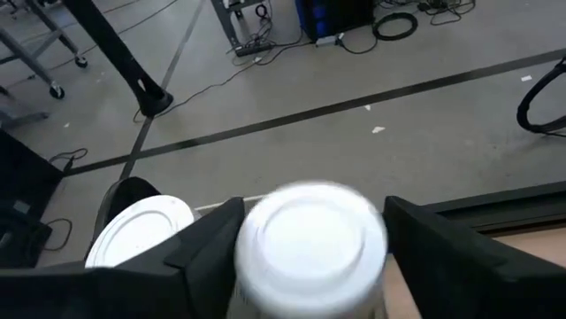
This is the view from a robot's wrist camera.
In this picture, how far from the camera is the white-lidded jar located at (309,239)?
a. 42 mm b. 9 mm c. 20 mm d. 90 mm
d
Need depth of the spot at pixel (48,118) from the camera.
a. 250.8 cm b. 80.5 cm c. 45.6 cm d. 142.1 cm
a
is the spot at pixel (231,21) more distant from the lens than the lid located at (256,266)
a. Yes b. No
a
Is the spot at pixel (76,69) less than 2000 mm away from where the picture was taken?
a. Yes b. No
b
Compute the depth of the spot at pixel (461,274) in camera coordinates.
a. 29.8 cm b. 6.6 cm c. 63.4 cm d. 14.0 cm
b
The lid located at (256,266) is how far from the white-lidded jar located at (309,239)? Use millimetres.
18 mm
